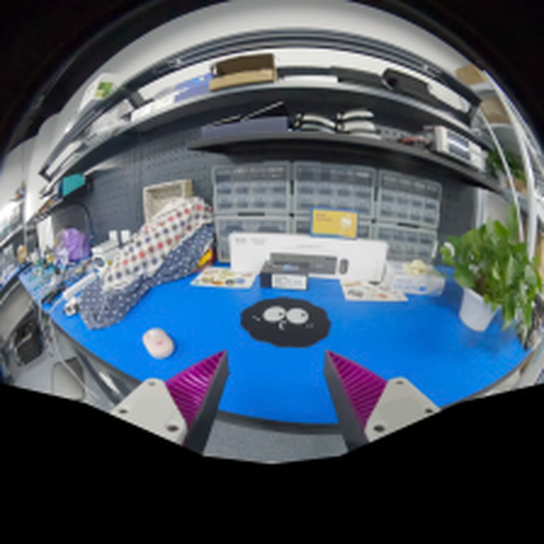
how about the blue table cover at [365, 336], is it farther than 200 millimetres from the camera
yes
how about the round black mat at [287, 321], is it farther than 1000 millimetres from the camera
no
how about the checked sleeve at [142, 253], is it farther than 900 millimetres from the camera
no
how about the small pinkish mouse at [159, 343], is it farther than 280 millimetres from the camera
yes
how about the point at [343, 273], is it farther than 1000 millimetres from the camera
no
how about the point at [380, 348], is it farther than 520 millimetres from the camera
no
